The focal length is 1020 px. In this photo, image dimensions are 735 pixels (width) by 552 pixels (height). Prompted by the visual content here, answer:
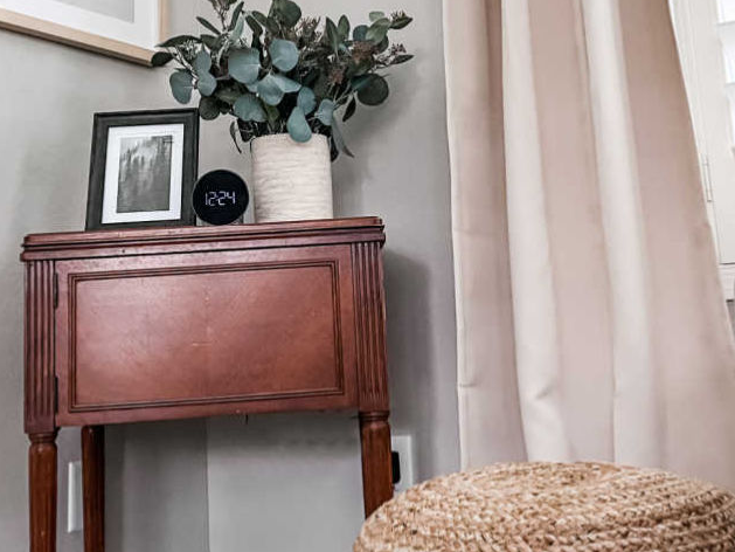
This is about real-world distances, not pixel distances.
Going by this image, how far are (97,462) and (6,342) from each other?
0.84 feet

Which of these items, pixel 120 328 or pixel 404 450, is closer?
pixel 120 328

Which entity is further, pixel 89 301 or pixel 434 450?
pixel 434 450

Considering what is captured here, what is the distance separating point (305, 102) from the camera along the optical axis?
5.42 ft

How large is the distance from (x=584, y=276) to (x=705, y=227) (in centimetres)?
20

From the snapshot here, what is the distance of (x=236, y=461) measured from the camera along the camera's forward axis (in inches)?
79.2

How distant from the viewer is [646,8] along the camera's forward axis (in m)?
1.59

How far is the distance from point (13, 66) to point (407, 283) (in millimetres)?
795

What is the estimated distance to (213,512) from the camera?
2.03m

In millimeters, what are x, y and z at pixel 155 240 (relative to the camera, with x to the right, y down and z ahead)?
(-312, -53, 1505)

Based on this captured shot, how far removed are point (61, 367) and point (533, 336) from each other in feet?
2.29

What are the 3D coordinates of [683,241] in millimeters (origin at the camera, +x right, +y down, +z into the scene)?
(476, -53, 1533)

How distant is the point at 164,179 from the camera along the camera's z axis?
1.66m

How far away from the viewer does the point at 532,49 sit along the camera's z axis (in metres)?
1.64

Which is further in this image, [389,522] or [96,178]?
[96,178]

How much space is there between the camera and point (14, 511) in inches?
66.2

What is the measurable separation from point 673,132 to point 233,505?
3.58ft

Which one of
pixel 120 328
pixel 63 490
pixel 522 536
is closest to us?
pixel 522 536

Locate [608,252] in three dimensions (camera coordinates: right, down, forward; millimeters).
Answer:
(363, -37, 1534)

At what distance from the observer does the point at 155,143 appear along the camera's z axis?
168 cm

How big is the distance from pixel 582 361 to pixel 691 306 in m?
0.18

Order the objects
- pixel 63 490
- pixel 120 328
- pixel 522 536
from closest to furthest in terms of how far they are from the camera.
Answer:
pixel 522 536 → pixel 120 328 → pixel 63 490

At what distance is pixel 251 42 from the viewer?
168 centimetres
